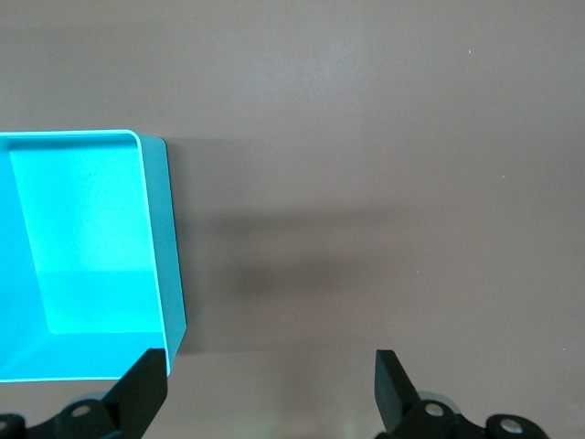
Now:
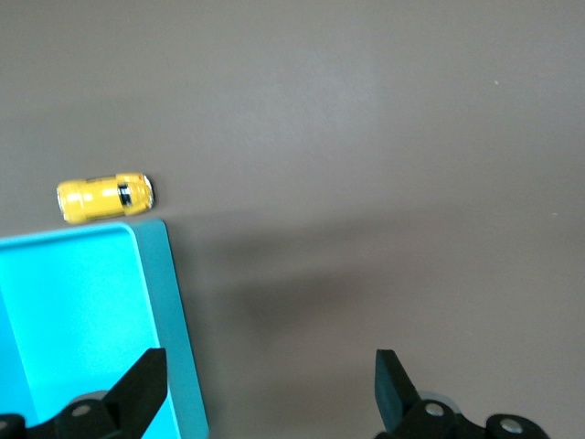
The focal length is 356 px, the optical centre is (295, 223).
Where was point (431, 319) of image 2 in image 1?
[386, 255]
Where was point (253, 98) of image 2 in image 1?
[254, 38]
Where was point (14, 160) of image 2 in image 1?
[34, 68]
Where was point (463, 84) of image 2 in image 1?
[441, 50]
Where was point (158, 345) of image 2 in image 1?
[151, 237]
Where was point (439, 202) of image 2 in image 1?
[405, 153]
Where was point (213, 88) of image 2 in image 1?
[219, 24]
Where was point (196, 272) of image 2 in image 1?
[188, 189]
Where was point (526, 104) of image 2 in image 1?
[492, 75]
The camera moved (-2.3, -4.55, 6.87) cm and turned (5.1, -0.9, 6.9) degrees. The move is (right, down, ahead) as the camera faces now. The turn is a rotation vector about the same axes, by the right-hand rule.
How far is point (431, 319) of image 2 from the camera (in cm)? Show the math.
Same point in image 1: (386, 255)
Lens distortion: small
With the camera's turn undone = (386, 255) rotated by (-5.1, 0.9, -6.9) degrees = (398, 276)
Disparity in y = 276 - 319 = -43 px
Pixels from centre = 276 - 223 = 53 px
Depth = (focal length × move down - pixels from centre × move ahead) / disparity = (356 × (-4.55) - 53 × 6.87) / (-43) = (-1619.8 - 364.11) / (-43) = -1983.91 / (-43) = 46.1 cm
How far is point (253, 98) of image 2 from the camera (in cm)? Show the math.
Same point in image 1: (254, 38)
Lens distortion: small
With the camera's turn undone = (254, 38) rotated by (-5.1, 0.9, -6.9) degrees = (242, 82)
Disparity in y = 82 - 98 = -16 px
Pixels from centre = 82 - 223 = -141 px
Depth = (focal length × move down - pixels from centre × move ahead) / disparity = (356 × (-4.55) - (-141) × 6.87) / (-16) = (-1619.8 - (-968.67)) / (-16) = -651.13 / (-16) = 40.7 cm
